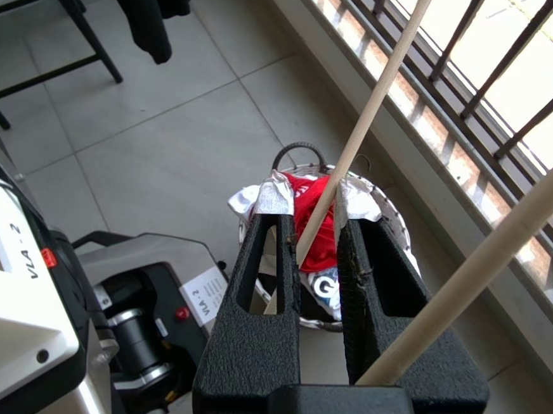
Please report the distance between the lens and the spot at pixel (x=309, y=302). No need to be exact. Approx. 3 ft
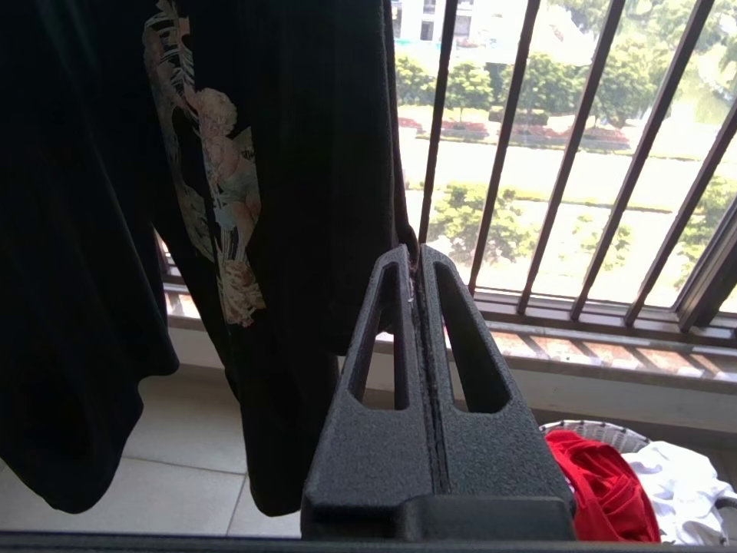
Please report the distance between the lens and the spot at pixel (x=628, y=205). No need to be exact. Approx. 3 ft
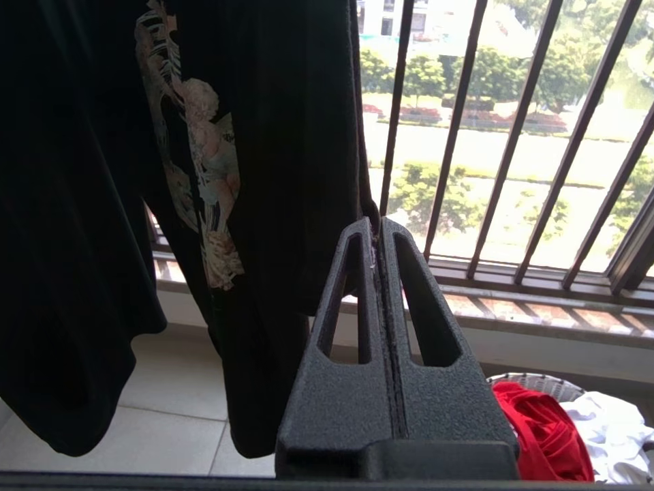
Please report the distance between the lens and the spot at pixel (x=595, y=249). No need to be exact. Approx. 4 ft
